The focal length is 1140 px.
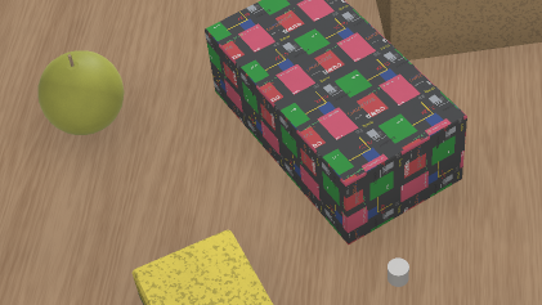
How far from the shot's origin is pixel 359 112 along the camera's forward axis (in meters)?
0.763

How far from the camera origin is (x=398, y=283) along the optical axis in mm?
749

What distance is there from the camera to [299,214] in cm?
79.8

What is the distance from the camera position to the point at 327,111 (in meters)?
0.766

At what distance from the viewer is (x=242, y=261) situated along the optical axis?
74.1cm

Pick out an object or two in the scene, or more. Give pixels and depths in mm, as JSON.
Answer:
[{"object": "box", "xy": [336, 106], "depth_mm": 768}, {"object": "cap", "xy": [398, 272], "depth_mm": 744}]

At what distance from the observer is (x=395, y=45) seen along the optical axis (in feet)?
2.856
